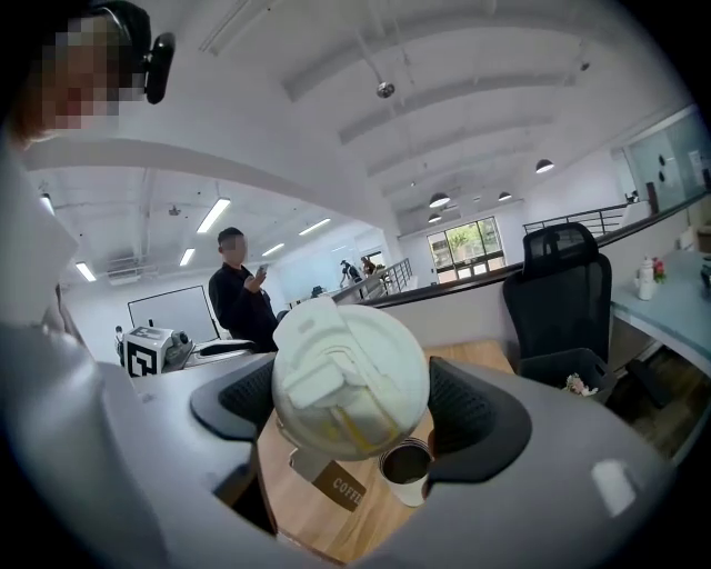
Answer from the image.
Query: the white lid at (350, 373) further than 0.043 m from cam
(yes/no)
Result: yes
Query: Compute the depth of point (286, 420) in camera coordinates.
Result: 0.080 m
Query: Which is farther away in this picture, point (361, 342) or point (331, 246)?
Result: point (331, 246)
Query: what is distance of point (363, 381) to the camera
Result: 0.082 m
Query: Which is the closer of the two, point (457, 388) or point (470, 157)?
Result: point (457, 388)
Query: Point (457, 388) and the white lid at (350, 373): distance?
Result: 0.059 m
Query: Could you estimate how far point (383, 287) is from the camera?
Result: 3.516 m
